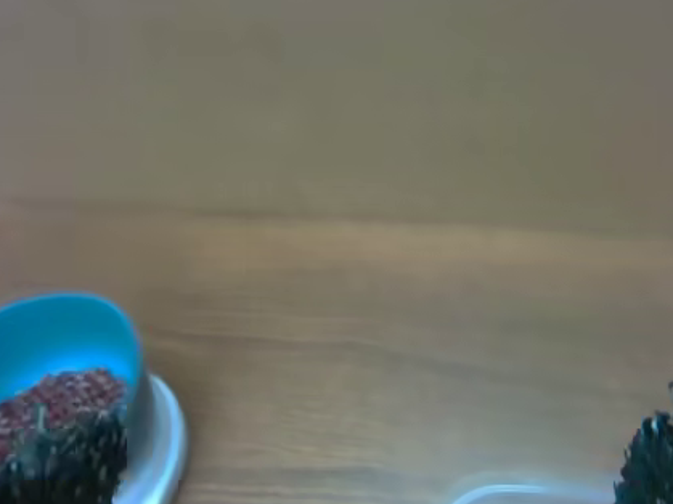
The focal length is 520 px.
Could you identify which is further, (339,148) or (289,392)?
(339,148)

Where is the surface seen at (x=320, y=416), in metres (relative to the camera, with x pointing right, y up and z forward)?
(-0.011, -0.124, 0.396)

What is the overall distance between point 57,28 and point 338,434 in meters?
0.433

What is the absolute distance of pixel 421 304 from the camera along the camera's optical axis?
45.2 centimetres

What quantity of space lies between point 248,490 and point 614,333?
0.300 meters

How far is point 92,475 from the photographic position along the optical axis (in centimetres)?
8.8

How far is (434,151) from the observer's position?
0.467 metres

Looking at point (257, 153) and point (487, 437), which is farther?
point (257, 153)

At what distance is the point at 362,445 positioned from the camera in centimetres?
37.3

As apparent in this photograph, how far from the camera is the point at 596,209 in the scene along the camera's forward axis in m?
0.460

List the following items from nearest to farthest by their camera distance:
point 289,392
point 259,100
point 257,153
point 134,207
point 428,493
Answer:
point 428,493, point 289,392, point 259,100, point 257,153, point 134,207

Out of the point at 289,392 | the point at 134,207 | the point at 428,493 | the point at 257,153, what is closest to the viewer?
the point at 428,493

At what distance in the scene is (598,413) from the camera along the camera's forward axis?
0.354 metres

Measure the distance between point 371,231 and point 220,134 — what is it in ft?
0.581

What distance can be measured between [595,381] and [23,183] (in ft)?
2.176

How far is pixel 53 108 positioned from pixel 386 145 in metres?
0.349

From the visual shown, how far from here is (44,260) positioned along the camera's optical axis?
0.589m

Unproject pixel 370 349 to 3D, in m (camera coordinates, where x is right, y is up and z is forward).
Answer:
(0.029, -0.080, 0.430)

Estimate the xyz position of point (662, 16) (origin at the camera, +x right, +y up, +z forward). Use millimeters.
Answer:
(225, 162, 339)

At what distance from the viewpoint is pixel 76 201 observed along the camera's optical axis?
657 millimetres

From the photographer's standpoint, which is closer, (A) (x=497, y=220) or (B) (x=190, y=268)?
(A) (x=497, y=220)

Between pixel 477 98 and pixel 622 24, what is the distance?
11.6 cm

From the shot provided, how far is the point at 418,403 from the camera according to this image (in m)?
0.387
